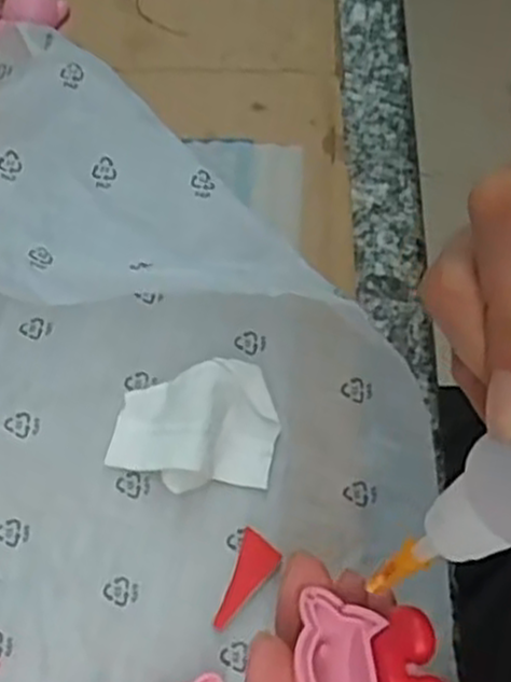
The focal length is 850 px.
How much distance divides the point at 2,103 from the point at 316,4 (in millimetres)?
172

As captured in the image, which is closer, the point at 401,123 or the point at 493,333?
the point at 493,333

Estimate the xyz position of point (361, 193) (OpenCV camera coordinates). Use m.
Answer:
(0.046, -0.065, 0.373)

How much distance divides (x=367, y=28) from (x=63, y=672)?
1.052ft

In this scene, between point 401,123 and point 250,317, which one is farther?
point 401,123

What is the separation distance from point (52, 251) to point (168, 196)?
0.161 feet

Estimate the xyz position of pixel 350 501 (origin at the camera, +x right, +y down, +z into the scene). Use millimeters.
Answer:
(34, 58, 308)

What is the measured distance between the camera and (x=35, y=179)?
327 mm

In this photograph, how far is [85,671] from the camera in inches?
11.10

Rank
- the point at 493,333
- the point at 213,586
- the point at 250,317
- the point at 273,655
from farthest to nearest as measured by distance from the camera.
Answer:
1. the point at 250,317
2. the point at 213,586
3. the point at 273,655
4. the point at 493,333

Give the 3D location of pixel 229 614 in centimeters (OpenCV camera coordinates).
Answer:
(-0.9, 9.2, 28.4)

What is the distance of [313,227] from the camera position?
1.199ft

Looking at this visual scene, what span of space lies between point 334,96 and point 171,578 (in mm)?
231

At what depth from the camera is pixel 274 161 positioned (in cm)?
37.5

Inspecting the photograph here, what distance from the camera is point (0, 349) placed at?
31.9cm

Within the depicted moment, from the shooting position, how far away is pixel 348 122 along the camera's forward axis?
1.283 feet

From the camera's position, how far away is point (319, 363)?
323 millimetres

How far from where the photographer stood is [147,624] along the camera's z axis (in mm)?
287

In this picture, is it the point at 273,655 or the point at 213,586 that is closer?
the point at 273,655

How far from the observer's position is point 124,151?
1.078 ft

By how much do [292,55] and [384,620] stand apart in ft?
0.932

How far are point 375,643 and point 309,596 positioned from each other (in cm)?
1.8

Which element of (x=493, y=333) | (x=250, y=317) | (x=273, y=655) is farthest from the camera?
(x=250, y=317)
